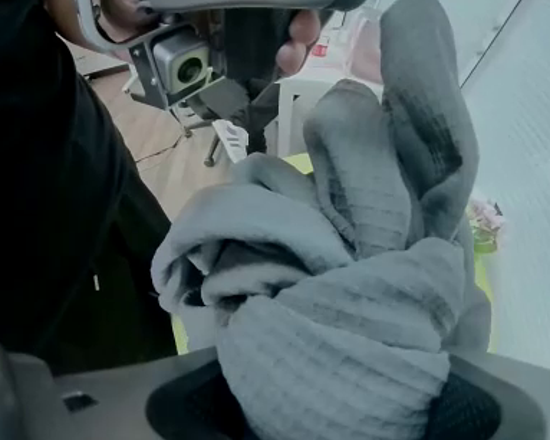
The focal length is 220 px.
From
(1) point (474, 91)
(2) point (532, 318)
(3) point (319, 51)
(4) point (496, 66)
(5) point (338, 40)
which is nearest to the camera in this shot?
(2) point (532, 318)

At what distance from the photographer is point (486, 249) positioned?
0.342m

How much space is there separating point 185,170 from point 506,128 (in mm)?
1712

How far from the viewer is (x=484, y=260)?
45.5cm

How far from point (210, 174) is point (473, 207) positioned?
147.3 centimetres

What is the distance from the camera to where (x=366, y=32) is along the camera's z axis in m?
0.626

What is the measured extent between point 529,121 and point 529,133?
32 mm

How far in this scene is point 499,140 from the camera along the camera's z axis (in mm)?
393

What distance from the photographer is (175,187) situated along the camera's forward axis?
1.474 meters

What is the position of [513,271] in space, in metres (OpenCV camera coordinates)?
(0.631, 0.136, 0.349)

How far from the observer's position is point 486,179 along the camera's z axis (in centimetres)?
45.5

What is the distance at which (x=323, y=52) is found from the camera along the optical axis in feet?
2.531

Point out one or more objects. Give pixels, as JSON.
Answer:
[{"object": "soft grey waffle-knit garment", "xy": [336, 354]}]

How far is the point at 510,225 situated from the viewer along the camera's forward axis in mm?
367

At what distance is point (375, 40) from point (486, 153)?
60.0 cm

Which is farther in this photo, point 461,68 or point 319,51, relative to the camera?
point 319,51

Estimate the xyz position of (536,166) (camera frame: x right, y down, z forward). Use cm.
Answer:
(62.2, -15.3, 28.1)

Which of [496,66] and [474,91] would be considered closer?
[496,66]
